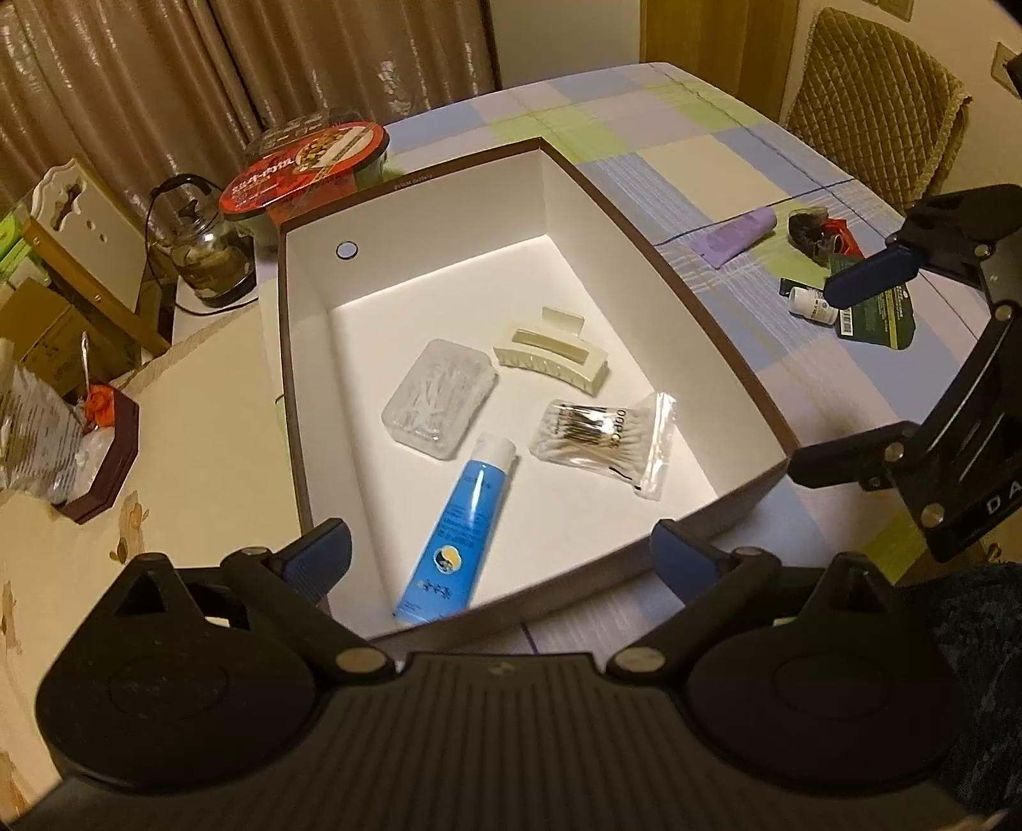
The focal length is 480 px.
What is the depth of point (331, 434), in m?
0.317
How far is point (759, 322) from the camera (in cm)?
38.2
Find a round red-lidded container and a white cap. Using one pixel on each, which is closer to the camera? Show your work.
Round red-lidded container: pixel (338, 160), depth ≈ 44.2 cm
White cap: pixel (495, 451), depth ≈ 32.2 cm
Comparison: 32.2 < 44.2
Closer: white cap
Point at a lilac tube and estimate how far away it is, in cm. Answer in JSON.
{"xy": [743, 232], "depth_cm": 42.1}
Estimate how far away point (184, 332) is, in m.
0.954
